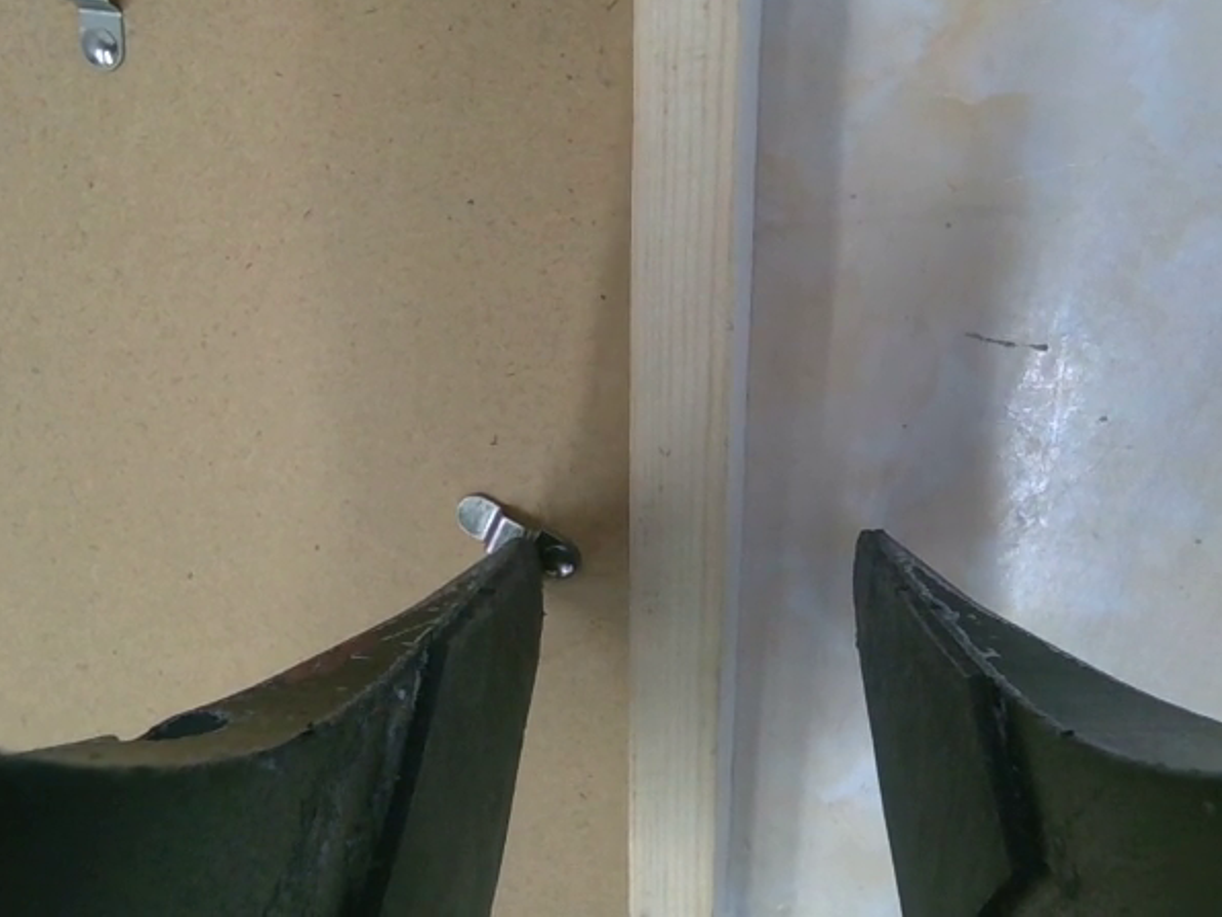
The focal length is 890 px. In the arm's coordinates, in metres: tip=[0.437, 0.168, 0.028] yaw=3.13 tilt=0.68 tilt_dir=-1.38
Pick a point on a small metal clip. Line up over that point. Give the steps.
Small metal clip: pixel (484, 517)
Where the gripper would land: (697, 546)
Gap right in the image: about -0.040 m
Gap up in the image: about 0.003 m
Image right, in the arm's axes = (cos(yaw), sin(yaw)) = (cos(3.13), sin(3.13)) = (-1.000, 0.012)
Image up, in the arm's axes = (-sin(yaw), cos(yaw)) = (-0.012, -1.000)
Move = gap right * image right + gap up * image up = -0.040 * (-1.000, 0.012) + 0.003 * (-0.012, -1.000) = (0.040, -0.003) m
New position = tip + move = (0.437, 0.168) + (0.040, -0.003) = (0.477, 0.165) m
Distance to move = sqrt(0.040^2 + (-0.003)^2) = 0.040 m
Lined up to begin with (within 0.02 m)? 0.040 >= 0.02, so no
